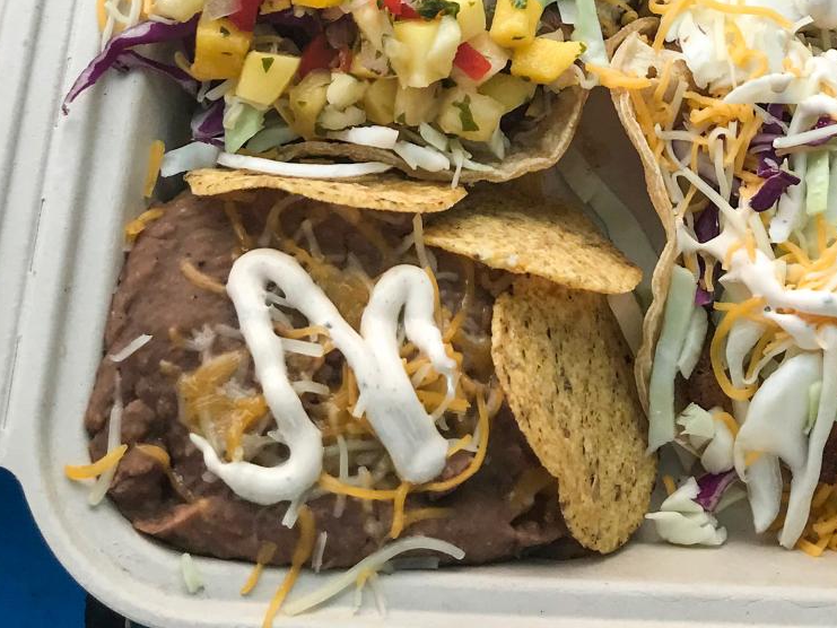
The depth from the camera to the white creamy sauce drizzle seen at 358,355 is 22.5 centimetres.
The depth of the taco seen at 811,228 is 25.7 centimetres.
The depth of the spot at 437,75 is 23.6 centimetres.
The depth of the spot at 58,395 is 22.5 centimetres.
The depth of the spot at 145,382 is 22.7 centimetres.
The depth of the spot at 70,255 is 23.0 centimetres.
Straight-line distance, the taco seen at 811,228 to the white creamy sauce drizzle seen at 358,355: 10.2 centimetres.
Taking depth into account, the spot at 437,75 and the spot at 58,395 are 9.6 centimetres apart.
